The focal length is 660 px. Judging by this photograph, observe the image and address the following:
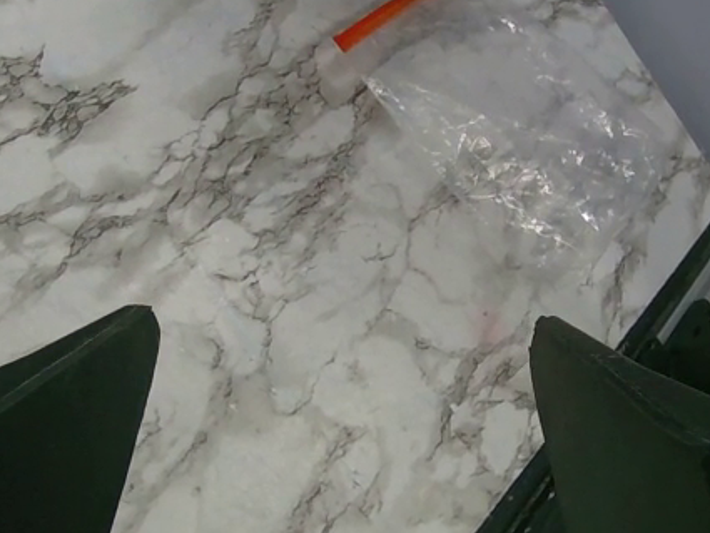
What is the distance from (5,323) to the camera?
347 millimetres

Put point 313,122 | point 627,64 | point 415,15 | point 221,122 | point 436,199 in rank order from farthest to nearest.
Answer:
point 627,64, point 415,15, point 436,199, point 313,122, point 221,122

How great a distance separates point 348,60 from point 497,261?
0.202 metres

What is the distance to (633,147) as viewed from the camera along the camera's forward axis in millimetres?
682

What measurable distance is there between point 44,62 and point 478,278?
342 mm

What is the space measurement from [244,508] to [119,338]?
283 millimetres

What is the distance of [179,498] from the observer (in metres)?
0.366

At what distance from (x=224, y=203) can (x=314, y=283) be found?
8.1 cm

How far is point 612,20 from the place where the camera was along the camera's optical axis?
28.94 inches

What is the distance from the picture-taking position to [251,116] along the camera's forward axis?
0.459 m

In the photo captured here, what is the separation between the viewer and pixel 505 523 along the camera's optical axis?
47.2cm

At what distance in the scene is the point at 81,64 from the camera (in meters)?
0.408

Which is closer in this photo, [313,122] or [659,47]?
[313,122]

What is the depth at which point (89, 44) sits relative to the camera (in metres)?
0.414

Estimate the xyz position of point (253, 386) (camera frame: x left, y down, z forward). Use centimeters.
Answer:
(6.3, 7.4, 40.5)

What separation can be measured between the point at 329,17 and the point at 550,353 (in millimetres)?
451

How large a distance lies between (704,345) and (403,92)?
354 mm

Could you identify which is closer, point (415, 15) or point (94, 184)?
point (94, 184)

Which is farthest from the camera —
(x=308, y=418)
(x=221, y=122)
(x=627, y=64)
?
(x=627, y=64)

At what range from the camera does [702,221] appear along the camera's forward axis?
708mm

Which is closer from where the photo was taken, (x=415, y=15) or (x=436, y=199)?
(x=436, y=199)

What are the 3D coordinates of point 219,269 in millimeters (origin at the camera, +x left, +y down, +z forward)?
(85, 2, 416)

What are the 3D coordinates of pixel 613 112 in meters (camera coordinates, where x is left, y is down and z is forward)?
(-0.274, -0.163, 0.683)
